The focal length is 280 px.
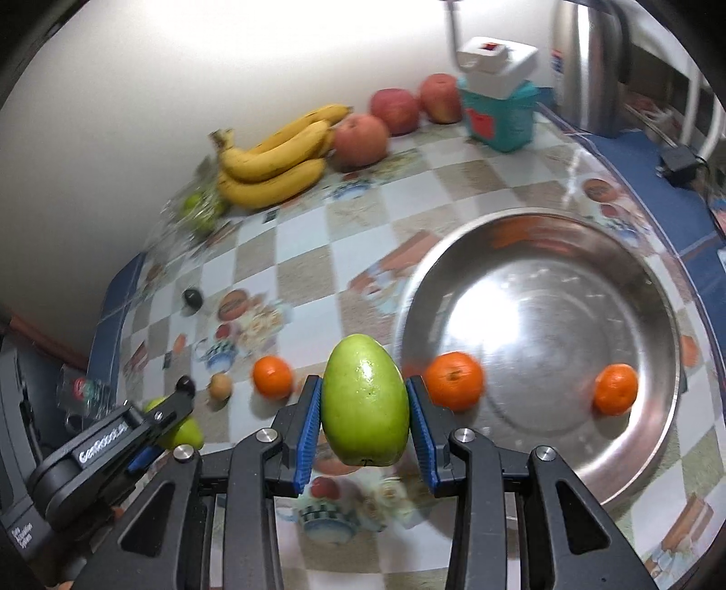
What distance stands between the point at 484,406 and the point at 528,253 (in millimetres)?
131

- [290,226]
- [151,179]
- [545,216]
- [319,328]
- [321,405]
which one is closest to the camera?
[321,405]

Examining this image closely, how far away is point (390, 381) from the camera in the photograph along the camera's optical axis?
0.331 ft

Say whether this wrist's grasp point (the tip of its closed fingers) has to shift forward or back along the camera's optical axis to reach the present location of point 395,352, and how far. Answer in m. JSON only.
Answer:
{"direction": "forward", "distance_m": 0.051}

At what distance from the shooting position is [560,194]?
0.711 ft

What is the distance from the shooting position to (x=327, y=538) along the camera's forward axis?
164 mm

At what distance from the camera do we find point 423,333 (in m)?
0.197

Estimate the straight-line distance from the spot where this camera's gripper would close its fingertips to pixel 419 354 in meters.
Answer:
0.074

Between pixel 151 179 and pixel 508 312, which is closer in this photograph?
pixel 508 312

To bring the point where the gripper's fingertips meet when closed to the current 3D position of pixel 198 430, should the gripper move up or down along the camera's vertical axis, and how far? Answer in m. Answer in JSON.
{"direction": "down", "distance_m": 0.047}

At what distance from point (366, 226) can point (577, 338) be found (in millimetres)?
224

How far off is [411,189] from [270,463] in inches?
11.32

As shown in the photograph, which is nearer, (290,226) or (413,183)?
(413,183)

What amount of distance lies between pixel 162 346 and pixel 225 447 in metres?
0.200

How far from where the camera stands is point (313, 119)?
31.4 centimetres

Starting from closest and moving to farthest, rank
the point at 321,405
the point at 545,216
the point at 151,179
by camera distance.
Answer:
the point at 321,405 < the point at 545,216 < the point at 151,179

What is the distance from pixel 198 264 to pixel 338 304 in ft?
0.845

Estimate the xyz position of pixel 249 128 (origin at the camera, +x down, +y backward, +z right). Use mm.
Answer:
(-306, -362, -187)

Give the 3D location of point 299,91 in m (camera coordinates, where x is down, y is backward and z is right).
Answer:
(-0.343, -0.325, -0.097)

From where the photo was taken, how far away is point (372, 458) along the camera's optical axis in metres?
0.092

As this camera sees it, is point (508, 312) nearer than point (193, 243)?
Yes

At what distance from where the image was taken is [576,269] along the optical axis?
0.183 m

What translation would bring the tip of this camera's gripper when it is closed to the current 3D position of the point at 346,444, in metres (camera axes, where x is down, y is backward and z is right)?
(0.011, 0.038, -0.006)

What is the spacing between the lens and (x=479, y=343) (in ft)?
0.638

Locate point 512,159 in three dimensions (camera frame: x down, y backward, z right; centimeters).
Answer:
(-17.9, -25.5, 17.7)

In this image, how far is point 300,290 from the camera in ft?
0.893

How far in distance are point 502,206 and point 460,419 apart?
0.654 ft
